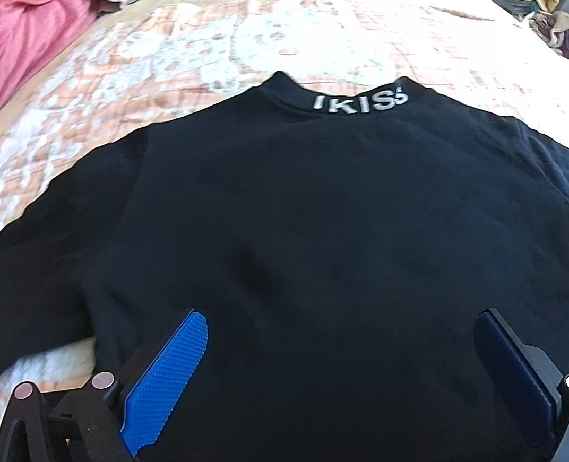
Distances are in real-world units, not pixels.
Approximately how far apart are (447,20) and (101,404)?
0.679 metres

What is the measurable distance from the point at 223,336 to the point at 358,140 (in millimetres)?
179

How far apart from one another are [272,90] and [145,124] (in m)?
0.128

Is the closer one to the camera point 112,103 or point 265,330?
point 265,330

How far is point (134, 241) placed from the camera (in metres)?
0.205

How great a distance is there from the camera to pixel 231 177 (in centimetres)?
23.1

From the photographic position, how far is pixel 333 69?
0.334 m

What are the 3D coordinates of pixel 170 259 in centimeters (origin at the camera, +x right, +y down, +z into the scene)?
(-7.3, 1.8, 19.9)

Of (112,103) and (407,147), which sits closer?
(407,147)

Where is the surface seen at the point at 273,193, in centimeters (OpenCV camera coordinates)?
(-0.8, -2.5, 22.4)

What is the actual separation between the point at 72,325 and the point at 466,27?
0.688 m

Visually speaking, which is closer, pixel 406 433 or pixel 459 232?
pixel 406 433

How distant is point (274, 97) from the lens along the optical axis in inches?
10.55

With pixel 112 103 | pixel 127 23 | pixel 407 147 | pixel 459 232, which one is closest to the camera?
pixel 459 232

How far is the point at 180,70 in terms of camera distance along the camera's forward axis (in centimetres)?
34.3

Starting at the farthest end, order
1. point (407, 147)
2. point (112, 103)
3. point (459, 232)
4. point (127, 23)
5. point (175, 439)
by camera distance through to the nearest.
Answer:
point (127, 23) > point (112, 103) > point (407, 147) > point (459, 232) > point (175, 439)

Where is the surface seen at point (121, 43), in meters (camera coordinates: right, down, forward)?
(-0.258, -0.274, 0.389)

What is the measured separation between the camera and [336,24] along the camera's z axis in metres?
0.406

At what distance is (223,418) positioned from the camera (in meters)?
0.145

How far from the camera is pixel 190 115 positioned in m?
0.266

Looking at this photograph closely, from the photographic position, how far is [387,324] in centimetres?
17.3

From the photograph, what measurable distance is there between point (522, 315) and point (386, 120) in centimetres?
19.5

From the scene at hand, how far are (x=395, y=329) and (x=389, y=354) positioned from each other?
16 mm
